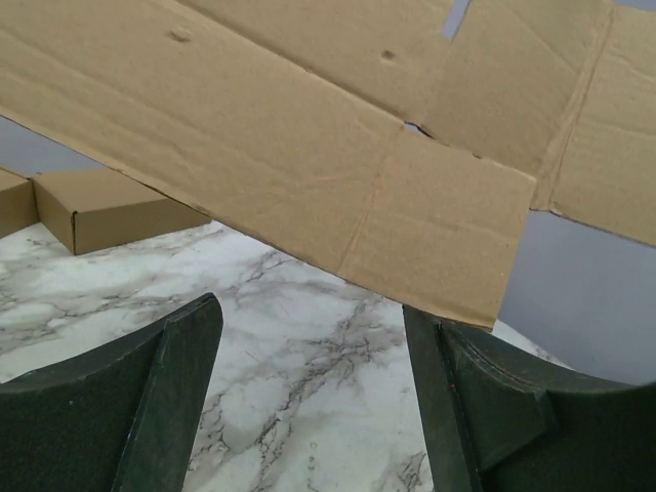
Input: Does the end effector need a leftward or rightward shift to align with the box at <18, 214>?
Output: left
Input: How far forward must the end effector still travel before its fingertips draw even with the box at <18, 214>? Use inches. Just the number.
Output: 9
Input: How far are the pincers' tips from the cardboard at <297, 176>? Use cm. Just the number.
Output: 6
